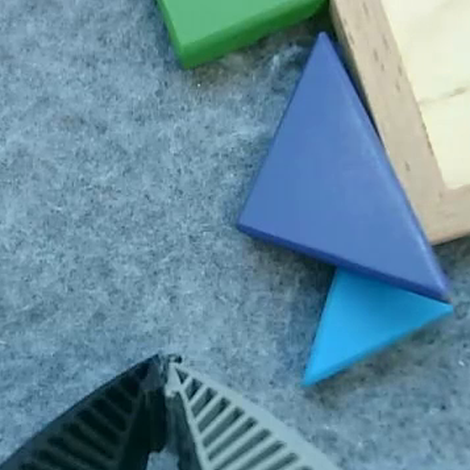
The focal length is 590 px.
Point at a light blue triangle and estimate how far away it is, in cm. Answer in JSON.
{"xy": [365, 321], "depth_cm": 12.2}
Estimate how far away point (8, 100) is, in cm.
14.9
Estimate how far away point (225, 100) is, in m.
0.141
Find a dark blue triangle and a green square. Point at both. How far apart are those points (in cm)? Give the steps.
Dark blue triangle: pixel (339, 192), depth ≈ 12.0 cm
Green square: pixel (233, 5), depth ≈ 13.2 cm
Difference across the image ≈ 4.8 cm
Depth difference = 13.2 - 12.0 = 1.2 cm
Straight-line distance = sqrt(difference across the image^2 + depth difference^2) = sqrt(4.8^2 + 1.2^2) = 4.9 cm
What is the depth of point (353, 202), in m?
0.118
